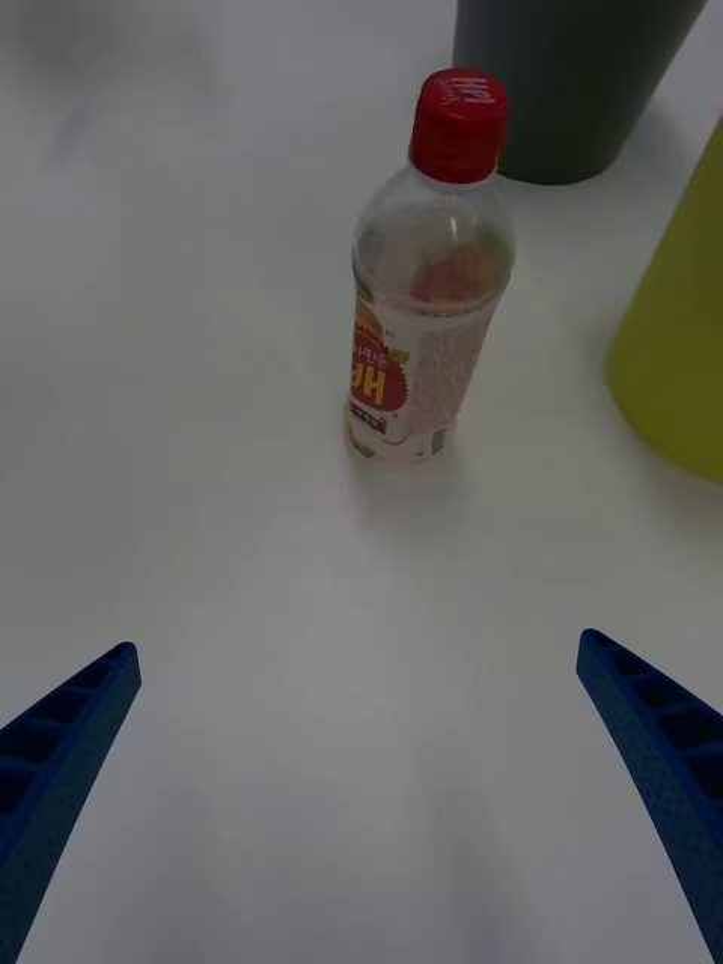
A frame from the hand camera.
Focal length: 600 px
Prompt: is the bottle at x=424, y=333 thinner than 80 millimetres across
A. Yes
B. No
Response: A

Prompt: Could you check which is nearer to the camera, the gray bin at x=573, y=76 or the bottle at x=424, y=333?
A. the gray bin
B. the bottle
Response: B

